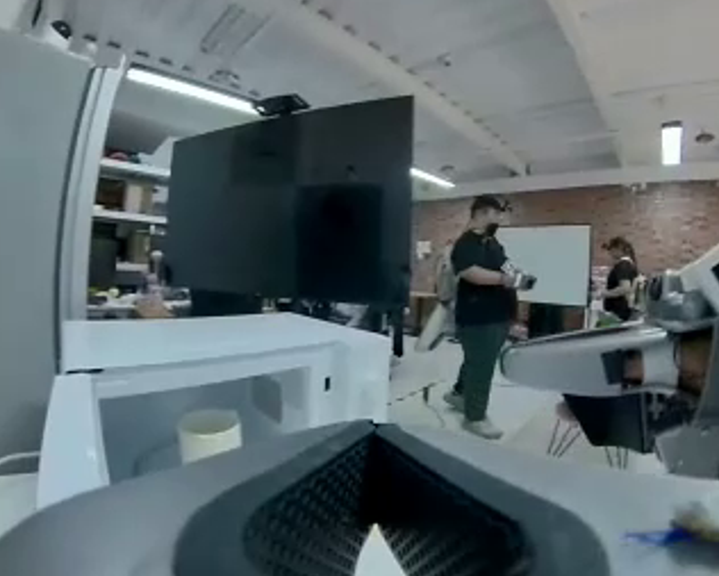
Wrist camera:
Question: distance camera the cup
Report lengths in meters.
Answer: 0.44

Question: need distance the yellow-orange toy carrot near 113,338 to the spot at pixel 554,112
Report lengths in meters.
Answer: Not in view.

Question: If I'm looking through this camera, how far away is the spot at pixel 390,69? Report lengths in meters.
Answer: 2.57

